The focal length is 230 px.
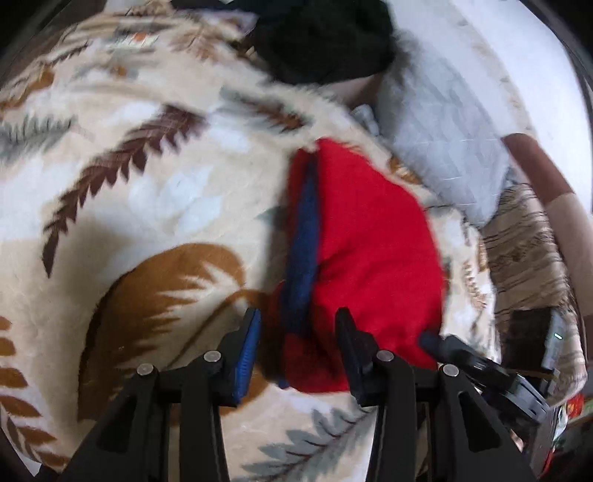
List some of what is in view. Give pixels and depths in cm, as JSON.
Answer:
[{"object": "grey quilted pillow", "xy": [437, 148], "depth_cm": 39.4}, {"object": "leaf-patterned blanket", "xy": [148, 185], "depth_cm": 14.2}, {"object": "red knitted garment", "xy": [370, 241], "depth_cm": 18.4}]

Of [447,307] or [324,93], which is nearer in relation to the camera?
[447,307]

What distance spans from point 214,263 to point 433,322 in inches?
8.37

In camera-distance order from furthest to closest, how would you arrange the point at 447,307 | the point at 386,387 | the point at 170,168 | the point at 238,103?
the point at 447,307 → the point at 238,103 → the point at 170,168 → the point at 386,387

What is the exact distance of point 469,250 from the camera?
488 millimetres

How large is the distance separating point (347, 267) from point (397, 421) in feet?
0.387

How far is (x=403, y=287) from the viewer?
18.2cm

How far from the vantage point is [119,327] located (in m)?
0.097

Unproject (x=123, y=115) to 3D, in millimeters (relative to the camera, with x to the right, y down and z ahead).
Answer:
(-169, -136, 143)

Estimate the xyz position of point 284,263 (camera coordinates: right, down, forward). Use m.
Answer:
(-0.009, 0.007, 0.183)

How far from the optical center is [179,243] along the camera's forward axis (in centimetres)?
14.1

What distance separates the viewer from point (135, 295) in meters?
0.111

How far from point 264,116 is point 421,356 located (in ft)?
1.048

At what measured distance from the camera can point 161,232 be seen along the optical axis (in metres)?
0.136

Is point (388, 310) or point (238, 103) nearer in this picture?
point (388, 310)

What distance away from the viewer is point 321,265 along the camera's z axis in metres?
0.157

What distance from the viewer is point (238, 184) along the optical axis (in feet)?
0.618

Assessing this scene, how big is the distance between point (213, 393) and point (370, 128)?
484 mm
